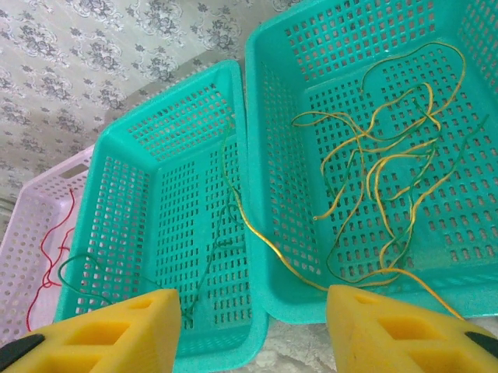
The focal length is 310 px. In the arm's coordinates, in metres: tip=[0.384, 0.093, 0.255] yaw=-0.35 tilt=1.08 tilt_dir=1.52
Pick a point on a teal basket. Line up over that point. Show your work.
Teal basket: pixel (310, 56)
Going straight down, the gripper lands at: (382, 348)
Gap right in the image ≈ -0.001 m
Gap up in the image ≈ 0.339 m
Image right, in the arm's axes = (cos(yaw), sin(yaw)) = (cos(-0.35), sin(-0.35)) = (0.939, -0.343)
Image up, in the arm's axes = (-sin(yaw), cos(yaw)) = (0.343, 0.939)
Move = gap right × image right + gap up × image up = -0.001 × (0.939, -0.343) + 0.339 × (0.343, 0.939) = (0.115, 0.319) m
Target = tip + move = (0.384, 0.093) + (0.115, 0.319) = (0.499, 0.412) m
Length of the move = √(0.115² + 0.319²) = 0.339 m
Lined up to begin with (within 0.02 m)? 0.339 ≥ 0.02, so no
